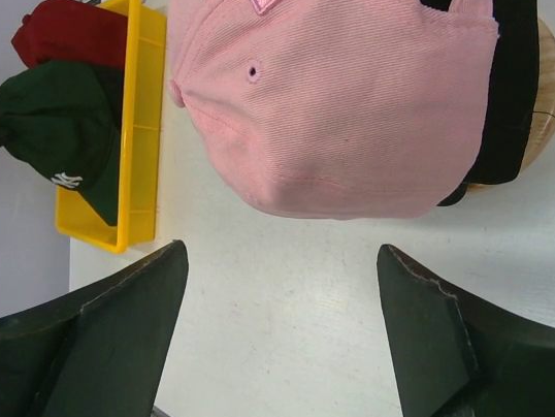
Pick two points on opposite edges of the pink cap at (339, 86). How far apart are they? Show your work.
True size ≈ 14.4 cm
Edges: (171, 86), (487, 86)
Apparent size = 487 - 171 = 316 px
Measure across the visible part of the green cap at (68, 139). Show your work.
True size ≈ 14.9 cm
Edges: (43, 175), (103, 91)
Apparent size = sqrt((103 - 43)^2 + (175 - 91)^2) = 103 px
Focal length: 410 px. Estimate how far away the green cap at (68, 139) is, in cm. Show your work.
Distance from the camera = focal length * true size / apparent size = 410 * 14.9 / 103 = 59.3 cm
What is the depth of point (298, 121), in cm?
15.1
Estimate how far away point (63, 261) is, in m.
0.88
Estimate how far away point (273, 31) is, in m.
0.14
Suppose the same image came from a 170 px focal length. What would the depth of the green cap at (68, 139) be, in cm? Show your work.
Distance from the camera = focal length * true size / apparent size = 170 * 14.9 / 103 = 24.6 cm
